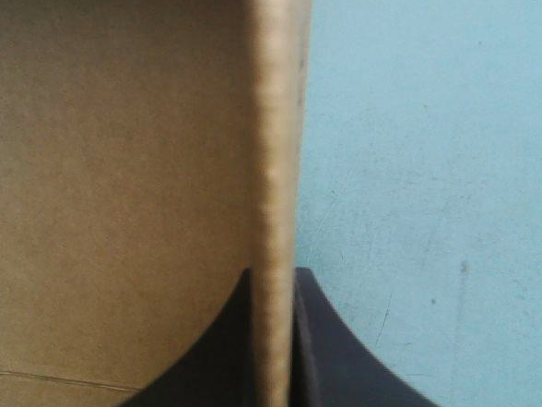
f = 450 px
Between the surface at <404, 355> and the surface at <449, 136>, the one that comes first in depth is the surface at <404, 355>.
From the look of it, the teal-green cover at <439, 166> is 0.40 m from the camera.
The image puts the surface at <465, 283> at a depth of 0.36 m.
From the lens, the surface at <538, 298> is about 0.36 m away.
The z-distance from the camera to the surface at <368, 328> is 0.36 m.
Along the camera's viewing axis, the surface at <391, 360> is 0.35 m out.
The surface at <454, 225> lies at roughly 0.38 m from the camera.
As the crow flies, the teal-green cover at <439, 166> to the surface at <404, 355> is 0.16 m.
